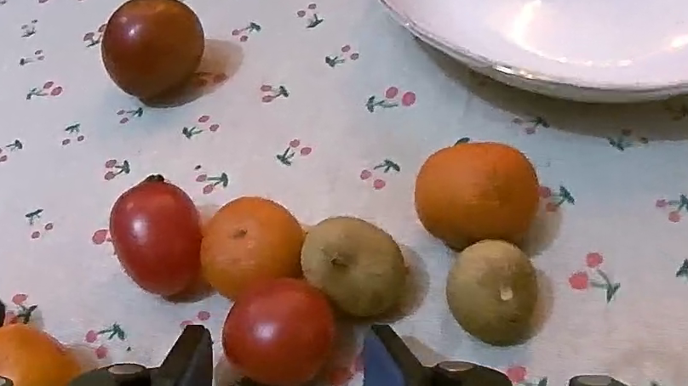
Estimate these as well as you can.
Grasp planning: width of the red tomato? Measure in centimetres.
2.9
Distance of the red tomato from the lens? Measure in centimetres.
15.6
